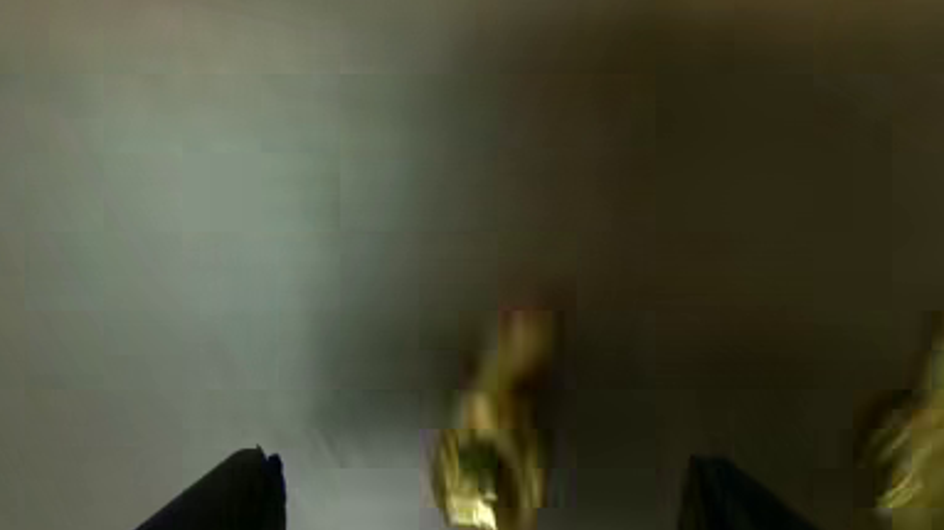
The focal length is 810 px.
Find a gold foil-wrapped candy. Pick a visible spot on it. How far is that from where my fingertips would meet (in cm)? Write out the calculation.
Where the fingertips would meet: pixel (496, 458), depth ~ 9.9 cm
Gold foil-wrapped candy: pixel (489, 474), depth ~ 15.1 cm
Ahead = object depth - fingertip depth = 15.1 - 9.9 = 5.2 cm
Right of the fingertips ~ -0.1 cm
Down from the fingertips ~ 1.9 cm
Total distance = sqrt(ahead**2 + right**2 + down**2) = sqrt(5.2**2 + (-0.1)**2 + 1.9**2) = 5.5 cm
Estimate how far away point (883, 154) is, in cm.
16.1
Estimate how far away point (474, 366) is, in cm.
16.1
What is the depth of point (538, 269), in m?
0.161
